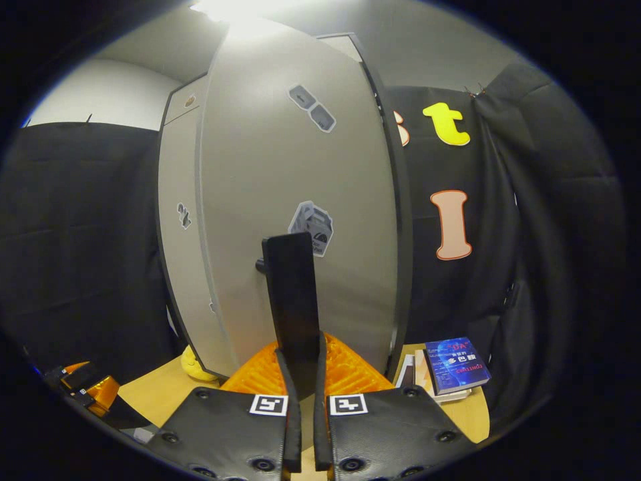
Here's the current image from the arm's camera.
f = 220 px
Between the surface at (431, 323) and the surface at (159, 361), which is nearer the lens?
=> the surface at (431, 323)
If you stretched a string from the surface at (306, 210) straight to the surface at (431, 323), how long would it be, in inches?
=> 18.0 inches
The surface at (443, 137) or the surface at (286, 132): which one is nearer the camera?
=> the surface at (286, 132)
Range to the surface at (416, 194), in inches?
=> 15.6 inches
